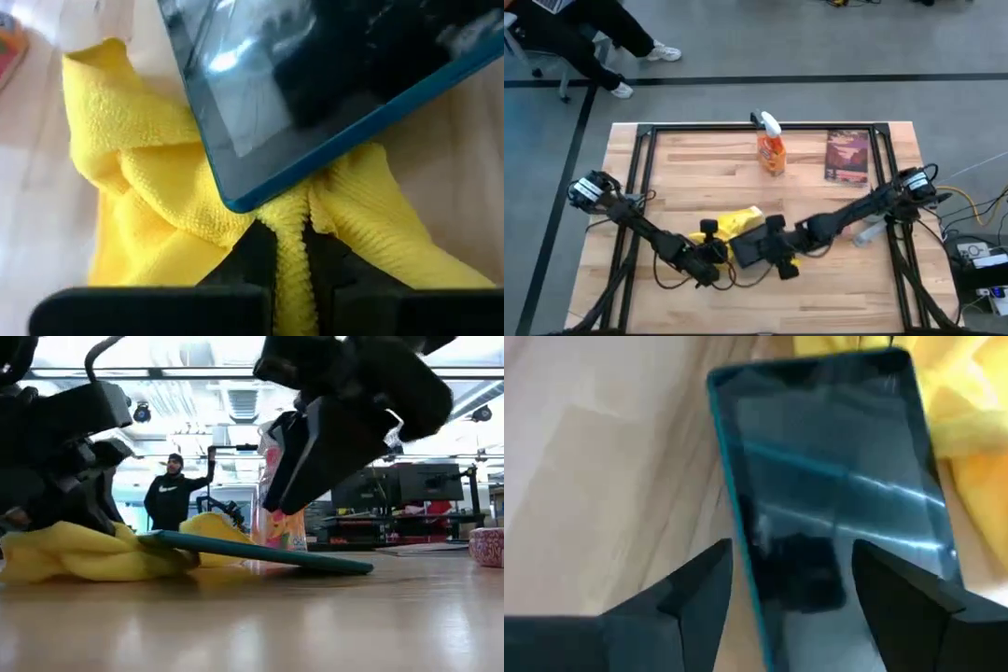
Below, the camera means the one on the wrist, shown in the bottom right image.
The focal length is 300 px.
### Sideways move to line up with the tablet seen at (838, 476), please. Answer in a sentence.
Measured left/right from the fingertips, the tablet seen at (838, 476) sits 1.7 cm to the right.

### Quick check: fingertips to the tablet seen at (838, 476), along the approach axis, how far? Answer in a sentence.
Projected onto the approach axis, the distance from the fingertips to the tablet seen at (838, 476) comes to 2.7 cm.

